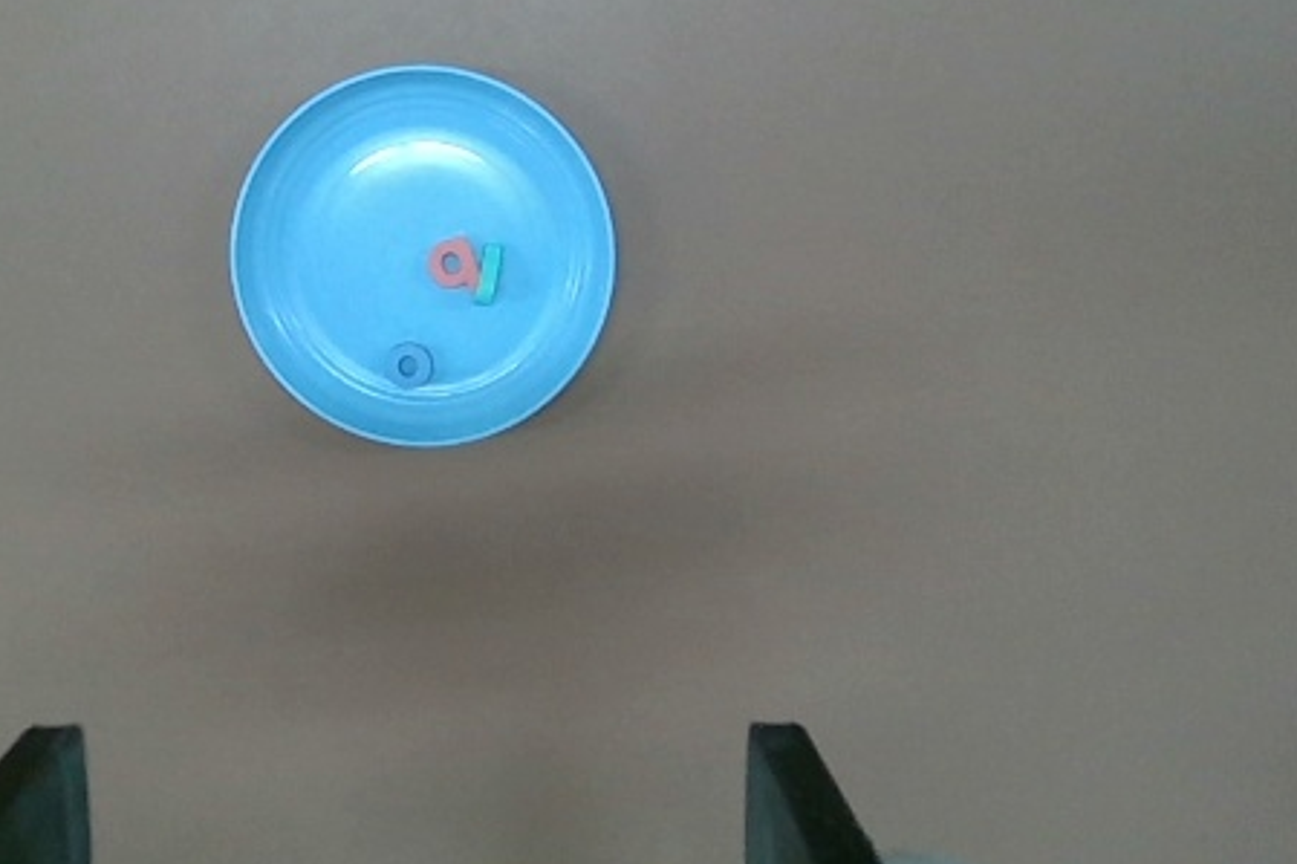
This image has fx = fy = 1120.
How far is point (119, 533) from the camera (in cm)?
62.7
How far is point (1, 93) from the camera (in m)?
0.583
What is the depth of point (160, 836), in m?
0.660
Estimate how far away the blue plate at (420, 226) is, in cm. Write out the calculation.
True span ≈ 19.7 cm
Edges: (232, 257), (613, 257)
Apparent span = 613 − 232 = 381 px
Distance = focal length × true span ÷ apparent span = 1120 × 19.7 ÷ 381 = 57.9 cm
